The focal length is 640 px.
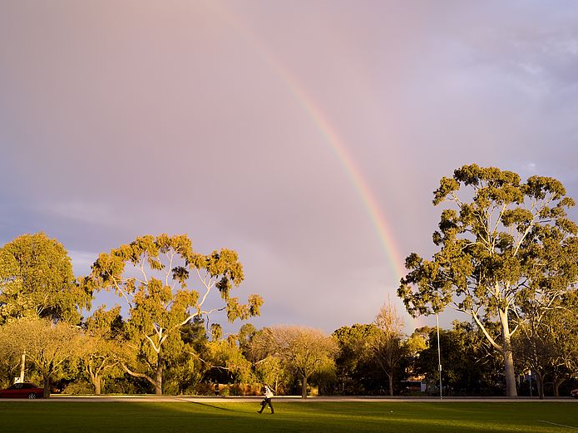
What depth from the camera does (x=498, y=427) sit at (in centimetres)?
2483

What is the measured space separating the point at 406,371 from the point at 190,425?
54518 mm

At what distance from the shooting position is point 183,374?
66.8 metres

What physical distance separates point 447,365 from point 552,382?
10.9 metres

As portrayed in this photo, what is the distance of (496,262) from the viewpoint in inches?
2342

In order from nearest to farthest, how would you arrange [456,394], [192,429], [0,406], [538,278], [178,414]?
[192,429], [178,414], [0,406], [538,278], [456,394]

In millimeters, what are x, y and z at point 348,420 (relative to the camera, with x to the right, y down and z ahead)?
(2677, 9235, 29004)

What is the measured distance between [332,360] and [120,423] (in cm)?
4354

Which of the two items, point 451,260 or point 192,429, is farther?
point 451,260

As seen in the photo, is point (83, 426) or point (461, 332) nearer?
point (83, 426)

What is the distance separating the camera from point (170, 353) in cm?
6626

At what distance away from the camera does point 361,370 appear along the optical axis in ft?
247

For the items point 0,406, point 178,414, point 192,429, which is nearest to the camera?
point 192,429

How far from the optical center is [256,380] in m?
66.5

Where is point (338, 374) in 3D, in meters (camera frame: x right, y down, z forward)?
(5.95, 18.82, 76.31)

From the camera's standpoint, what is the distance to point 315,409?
3885 centimetres

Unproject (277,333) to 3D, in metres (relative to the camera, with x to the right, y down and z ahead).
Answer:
(-1.19, 12.02, 65.85)

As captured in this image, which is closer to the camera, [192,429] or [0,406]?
[192,429]

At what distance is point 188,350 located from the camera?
68.1m

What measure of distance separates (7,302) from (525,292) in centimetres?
5291

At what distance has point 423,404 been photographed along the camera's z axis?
158ft

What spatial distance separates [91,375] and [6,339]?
1108cm

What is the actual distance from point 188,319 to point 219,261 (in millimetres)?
7859
